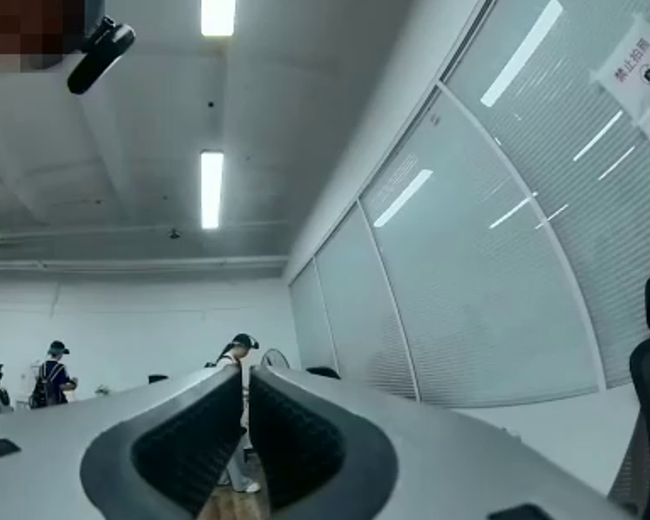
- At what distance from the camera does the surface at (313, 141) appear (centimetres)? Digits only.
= 323.0
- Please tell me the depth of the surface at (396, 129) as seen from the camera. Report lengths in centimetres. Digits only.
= 189.5
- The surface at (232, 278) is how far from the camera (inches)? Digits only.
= 172.4
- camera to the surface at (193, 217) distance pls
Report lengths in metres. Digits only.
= 4.224
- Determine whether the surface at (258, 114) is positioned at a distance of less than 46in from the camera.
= nope
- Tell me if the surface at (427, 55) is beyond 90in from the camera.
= nope
